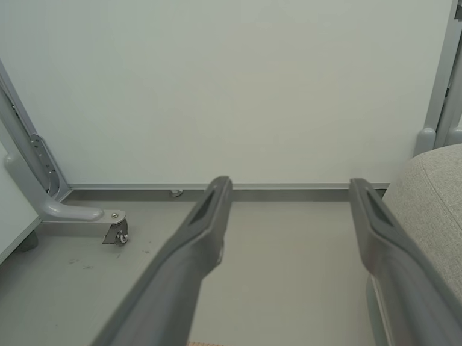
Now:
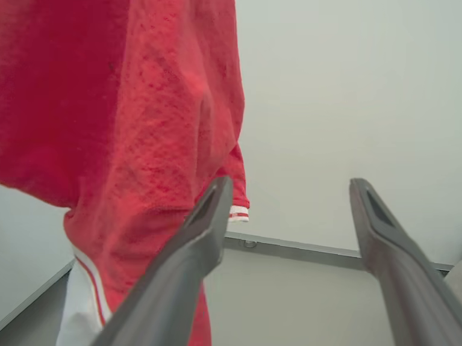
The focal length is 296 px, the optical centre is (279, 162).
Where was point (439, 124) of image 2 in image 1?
[376, 43]
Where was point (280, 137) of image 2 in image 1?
[219, 76]
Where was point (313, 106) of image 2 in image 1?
[247, 37]
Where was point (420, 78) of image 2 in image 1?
out of view
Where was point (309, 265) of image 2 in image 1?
[270, 204]
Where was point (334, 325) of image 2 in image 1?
[298, 253]
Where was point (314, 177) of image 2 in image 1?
[260, 115]
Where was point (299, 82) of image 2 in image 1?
[228, 12]
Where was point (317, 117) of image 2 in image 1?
[253, 50]
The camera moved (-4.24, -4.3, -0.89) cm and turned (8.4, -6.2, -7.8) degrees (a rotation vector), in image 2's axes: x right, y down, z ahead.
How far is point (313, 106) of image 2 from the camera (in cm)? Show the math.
In image 1: (247, 37)
Lens distortion: small
Corrected for the turn = (247, 37) rotated by (-8.4, 6.2, 7.8) degrees = (293, 85)
Disparity in y = 85 - 106 = -21 px
Pixels from centre = 85 - 162 = -77 px
Depth = (focal length * move down - pixels from centre * move ahead) / disparity = (296 * (-4.3) - (-77) * (-0.89)) / (-21) = (-1272.8 - 68.53) / (-21) = -1341.33 / (-21) = 63.9 cm
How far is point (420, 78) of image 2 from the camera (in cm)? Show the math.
In image 1: out of view, so can't triangulate
Depth: about 56.7 cm
